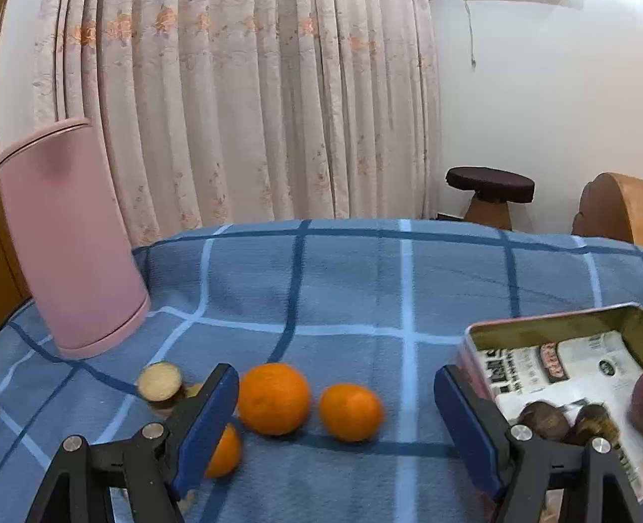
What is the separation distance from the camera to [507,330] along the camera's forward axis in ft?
0.596

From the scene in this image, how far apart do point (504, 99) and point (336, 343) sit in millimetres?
2470

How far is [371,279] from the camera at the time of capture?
0.923 ft

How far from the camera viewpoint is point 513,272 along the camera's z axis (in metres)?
0.254

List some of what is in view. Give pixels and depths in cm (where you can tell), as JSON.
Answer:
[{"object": "tall pink container", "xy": [69, 237]}, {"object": "tin tray", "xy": [547, 321], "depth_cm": 17.7}]

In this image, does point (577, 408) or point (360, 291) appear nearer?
point (577, 408)

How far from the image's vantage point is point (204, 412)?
81mm

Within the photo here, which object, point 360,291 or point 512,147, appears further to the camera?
point 512,147

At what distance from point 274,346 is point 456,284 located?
0.171 meters

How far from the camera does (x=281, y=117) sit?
3.765ft

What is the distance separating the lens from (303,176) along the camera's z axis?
52.19 inches

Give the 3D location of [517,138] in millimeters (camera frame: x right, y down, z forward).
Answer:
(1479, -981, 1888)

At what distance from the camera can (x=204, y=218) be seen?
1.045 metres

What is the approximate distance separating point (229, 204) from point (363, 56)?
107.4 centimetres

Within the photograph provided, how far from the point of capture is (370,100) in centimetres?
152.3

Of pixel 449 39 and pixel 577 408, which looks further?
pixel 449 39

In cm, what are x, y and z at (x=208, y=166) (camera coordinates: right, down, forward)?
(-39.6, -33.5, 99.4)

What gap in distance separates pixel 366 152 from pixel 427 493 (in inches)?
65.66
